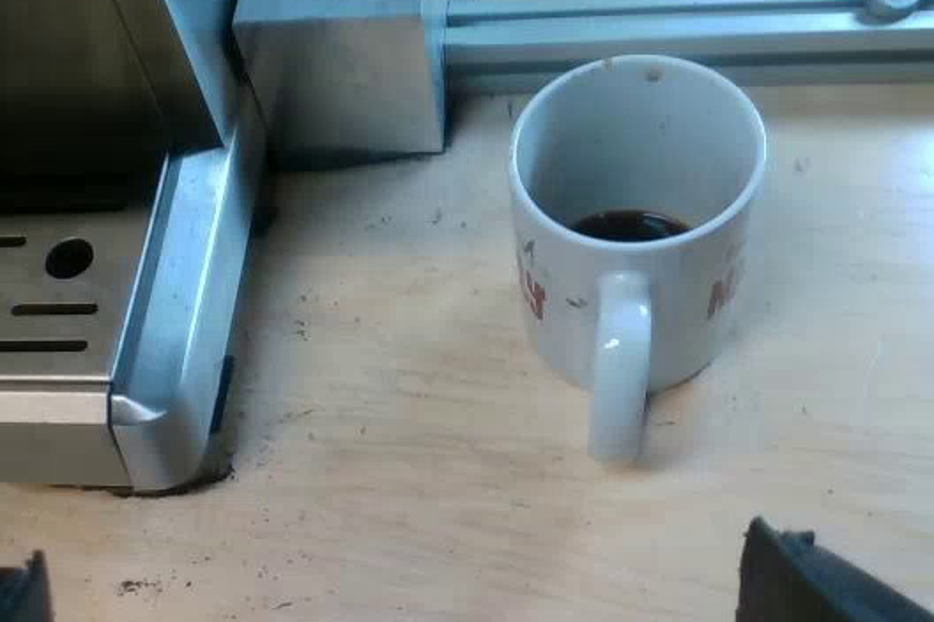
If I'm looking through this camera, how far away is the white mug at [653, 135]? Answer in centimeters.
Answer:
40.0 centimeters
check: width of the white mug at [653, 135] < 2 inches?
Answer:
no
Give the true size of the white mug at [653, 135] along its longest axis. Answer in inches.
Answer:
4.7 inches
